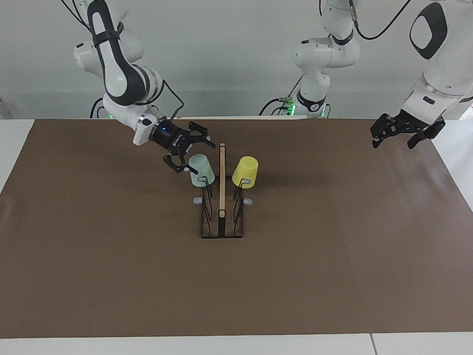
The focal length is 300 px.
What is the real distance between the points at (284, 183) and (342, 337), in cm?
49.7
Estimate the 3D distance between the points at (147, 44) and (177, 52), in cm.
16.0
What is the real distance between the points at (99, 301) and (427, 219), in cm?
104.6
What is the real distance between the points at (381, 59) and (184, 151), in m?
1.521
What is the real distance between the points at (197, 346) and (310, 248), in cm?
42.7
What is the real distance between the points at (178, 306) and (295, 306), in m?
0.321
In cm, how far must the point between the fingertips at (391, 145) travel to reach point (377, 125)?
10.1
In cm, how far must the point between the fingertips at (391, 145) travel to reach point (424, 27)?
29.2
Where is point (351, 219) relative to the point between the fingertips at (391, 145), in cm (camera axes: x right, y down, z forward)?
-1.3, 21.7, 21.0
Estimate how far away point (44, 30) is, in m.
1.547
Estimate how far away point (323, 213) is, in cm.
99.6
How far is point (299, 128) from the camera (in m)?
1.222
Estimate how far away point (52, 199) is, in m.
1.011
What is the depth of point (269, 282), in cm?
86.6
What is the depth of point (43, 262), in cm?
88.7
